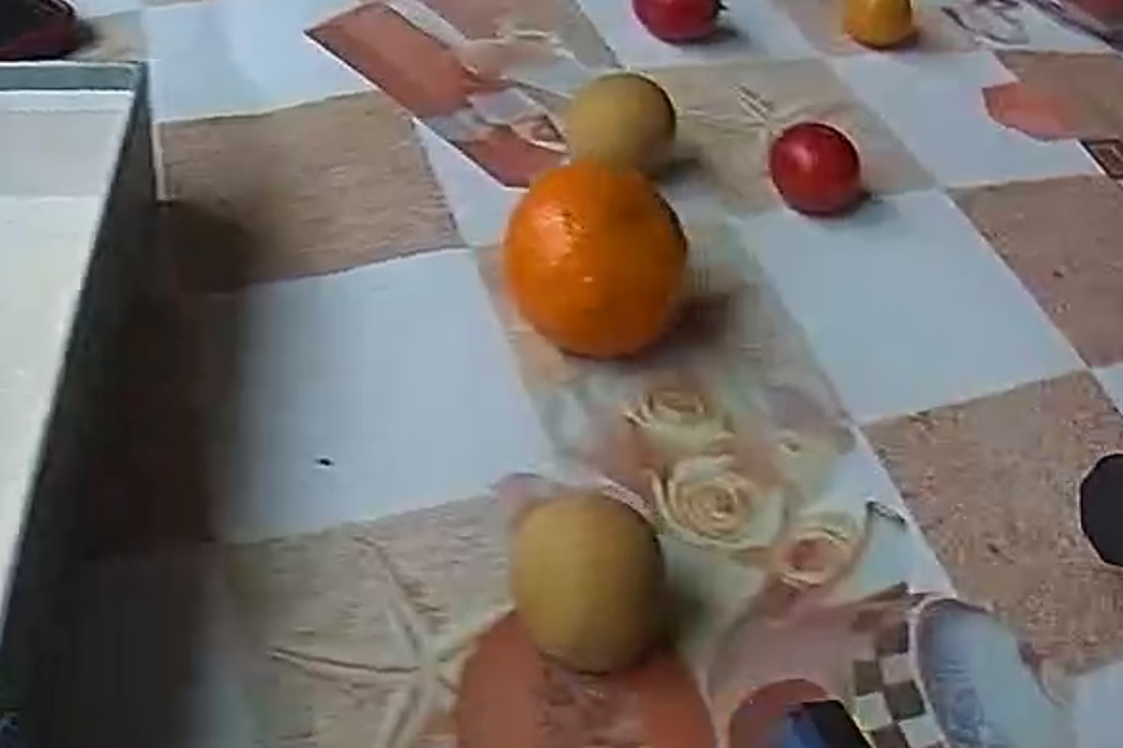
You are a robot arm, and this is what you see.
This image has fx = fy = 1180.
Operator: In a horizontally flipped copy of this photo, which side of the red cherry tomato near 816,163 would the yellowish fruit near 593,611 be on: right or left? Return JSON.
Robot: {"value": "right"}
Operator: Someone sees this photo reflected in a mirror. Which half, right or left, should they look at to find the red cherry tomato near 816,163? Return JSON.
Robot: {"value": "left"}
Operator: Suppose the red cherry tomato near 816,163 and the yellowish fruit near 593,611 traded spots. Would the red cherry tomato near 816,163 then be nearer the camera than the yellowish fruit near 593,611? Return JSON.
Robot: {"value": "yes"}
